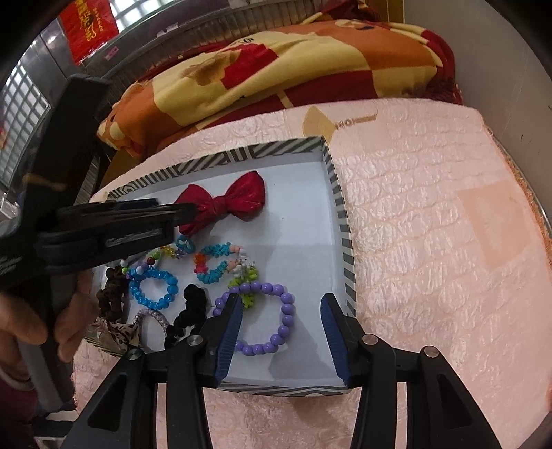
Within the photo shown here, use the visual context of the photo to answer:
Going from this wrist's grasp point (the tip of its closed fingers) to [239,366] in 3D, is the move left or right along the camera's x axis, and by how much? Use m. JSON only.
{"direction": "left", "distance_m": 0.034}

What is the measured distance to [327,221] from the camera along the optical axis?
0.637 feet

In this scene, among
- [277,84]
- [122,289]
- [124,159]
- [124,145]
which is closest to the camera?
[122,289]

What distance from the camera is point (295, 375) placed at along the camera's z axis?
0.480ft

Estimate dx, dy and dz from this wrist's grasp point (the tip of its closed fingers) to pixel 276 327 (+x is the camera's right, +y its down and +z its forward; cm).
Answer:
(-0.3, 3.2, 3.6)

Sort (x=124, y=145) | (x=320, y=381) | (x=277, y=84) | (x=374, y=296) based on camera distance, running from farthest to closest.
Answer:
(x=124, y=145)
(x=277, y=84)
(x=374, y=296)
(x=320, y=381)

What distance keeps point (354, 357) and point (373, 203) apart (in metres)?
0.165

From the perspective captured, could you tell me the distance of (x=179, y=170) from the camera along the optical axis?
0.769 feet

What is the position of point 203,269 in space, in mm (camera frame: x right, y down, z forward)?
(-71, 24, 193)

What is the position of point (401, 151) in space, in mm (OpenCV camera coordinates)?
(153, -114, 214)

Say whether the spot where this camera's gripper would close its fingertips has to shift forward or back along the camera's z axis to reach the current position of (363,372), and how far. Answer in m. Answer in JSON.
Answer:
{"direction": "back", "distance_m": 0.066}

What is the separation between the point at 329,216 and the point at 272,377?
0.152 meters

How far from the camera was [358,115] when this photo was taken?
0.768ft

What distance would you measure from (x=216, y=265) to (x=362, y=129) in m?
0.241

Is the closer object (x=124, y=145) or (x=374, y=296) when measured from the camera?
(x=374, y=296)

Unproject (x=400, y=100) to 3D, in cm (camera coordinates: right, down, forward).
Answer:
(18.3, -21.4, 22.4)

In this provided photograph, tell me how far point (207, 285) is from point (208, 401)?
113 mm

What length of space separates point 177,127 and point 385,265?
334 mm

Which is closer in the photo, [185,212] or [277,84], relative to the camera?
[185,212]

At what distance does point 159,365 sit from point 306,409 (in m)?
0.131

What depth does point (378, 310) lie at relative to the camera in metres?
0.155

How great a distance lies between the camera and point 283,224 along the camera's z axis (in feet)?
0.662

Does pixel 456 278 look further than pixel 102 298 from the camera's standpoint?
No

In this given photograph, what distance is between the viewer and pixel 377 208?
7.60 inches

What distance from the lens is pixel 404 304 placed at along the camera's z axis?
0.499ft

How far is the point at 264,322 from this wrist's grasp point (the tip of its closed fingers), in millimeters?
50

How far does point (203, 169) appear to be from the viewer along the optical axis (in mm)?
236
